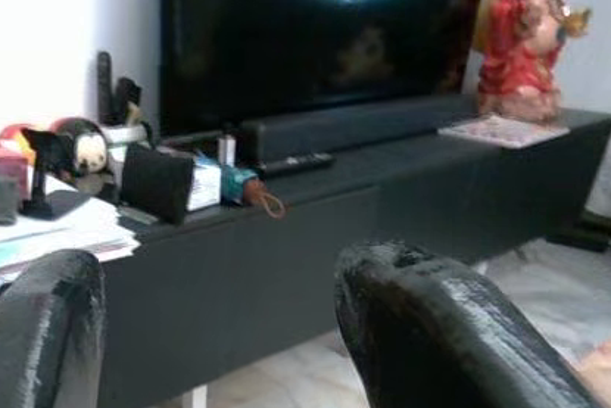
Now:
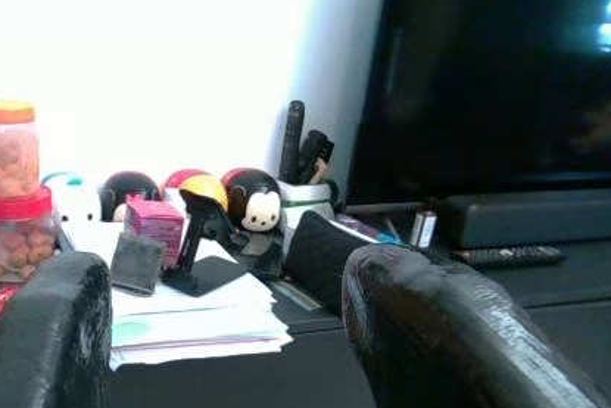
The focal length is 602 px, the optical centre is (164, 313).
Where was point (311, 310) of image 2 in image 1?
[150, 223]
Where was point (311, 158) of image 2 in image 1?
[123, 102]
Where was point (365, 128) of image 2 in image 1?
[166, 70]
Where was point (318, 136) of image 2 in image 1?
[126, 82]
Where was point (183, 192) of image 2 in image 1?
[24, 132]
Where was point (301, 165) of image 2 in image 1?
[116, 110]
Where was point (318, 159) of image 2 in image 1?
[130, 103]
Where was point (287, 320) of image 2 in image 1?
[133, 231]
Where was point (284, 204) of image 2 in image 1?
[109, 145]
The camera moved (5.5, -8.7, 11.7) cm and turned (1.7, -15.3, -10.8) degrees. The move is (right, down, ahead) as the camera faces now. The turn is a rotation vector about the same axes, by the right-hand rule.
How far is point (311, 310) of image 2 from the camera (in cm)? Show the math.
Same point in image 1: (150, 223)
Lens distortion: small
Without the rotation = (150, 223) rotated by (-1.7, 15.3, 10.8) degrees = (329, 253)
Disparity in y = 253 - 310 = -57 px
Pixels from centre = 253 - 313 = -60 px
Depth = (focal length * move down - pixels from centre * move ahead) / disparity = (602 * (-8.7) - (-60) * 11.7) / (-57) = (-5237.4 - (-702)) / (-57) = -4535.4 / (-57) = 79.6 cm
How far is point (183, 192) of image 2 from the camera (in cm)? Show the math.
Same point in image 1: (24, 132)
Lens distortion: small
Without the rotation = (24, 132) rotated by (-1.7, 15.3, 10.8) degrees = (220, 147)
Disparity in y = 147 - 192 = -45 px
Pixels from centre = 147 - 313 = -166 px
Depth = (focal length * move down - pixels from centre * move ahead) / disparity = (602 * (-8.7) - (-166) * 11.7) / (-45) = (-5237.4 - (-1942.2)) / (-45) = -3295.2 / (-45) = 73.2 cm
